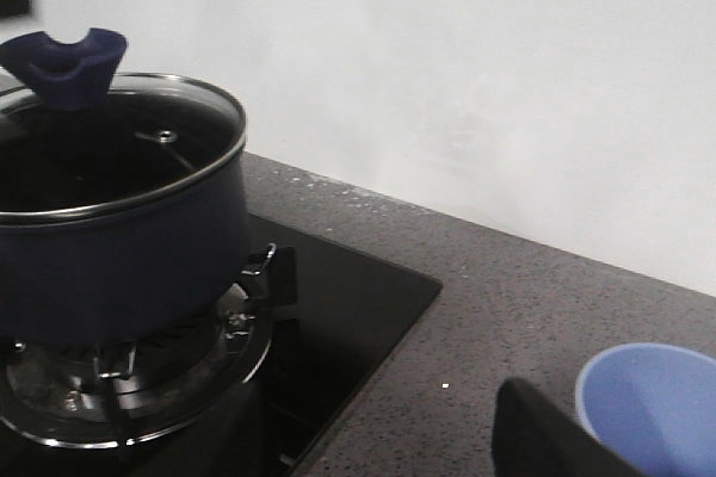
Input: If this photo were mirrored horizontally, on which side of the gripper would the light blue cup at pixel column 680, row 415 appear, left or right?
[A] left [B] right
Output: [A] left
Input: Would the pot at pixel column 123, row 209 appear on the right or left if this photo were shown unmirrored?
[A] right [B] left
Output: [B] left
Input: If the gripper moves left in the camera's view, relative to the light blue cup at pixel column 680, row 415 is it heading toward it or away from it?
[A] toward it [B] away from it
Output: [B] away from it
